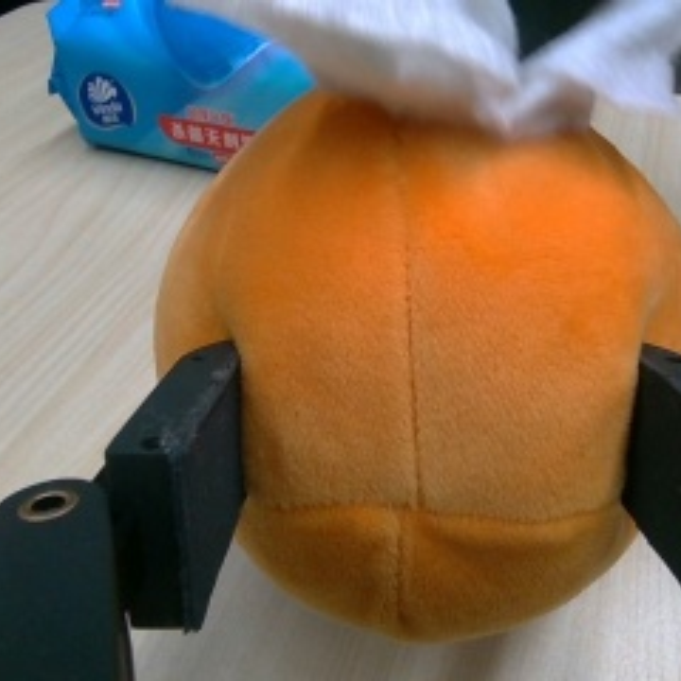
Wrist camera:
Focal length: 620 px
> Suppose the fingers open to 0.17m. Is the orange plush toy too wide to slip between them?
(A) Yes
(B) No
B
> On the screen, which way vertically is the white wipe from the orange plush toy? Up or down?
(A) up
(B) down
A
